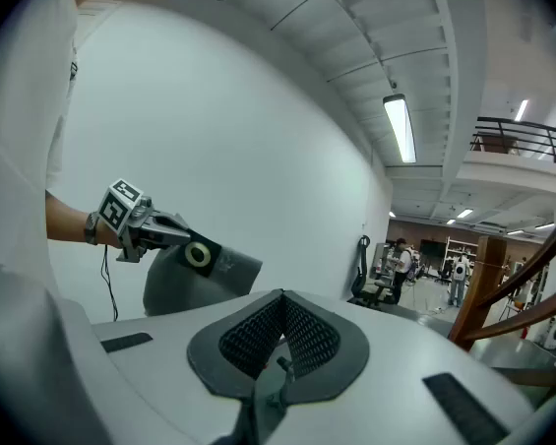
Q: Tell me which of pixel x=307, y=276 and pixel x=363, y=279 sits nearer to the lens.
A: pixel x=307, y=276
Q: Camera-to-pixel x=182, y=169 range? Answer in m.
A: 0.58 meters
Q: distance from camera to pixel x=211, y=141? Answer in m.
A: 0.62 meters
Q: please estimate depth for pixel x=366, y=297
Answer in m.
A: 1.58 meters
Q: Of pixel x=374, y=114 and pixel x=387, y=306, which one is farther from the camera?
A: pixel x=387, y=306
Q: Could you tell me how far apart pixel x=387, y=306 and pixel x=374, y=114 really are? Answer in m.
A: 2.90 meters
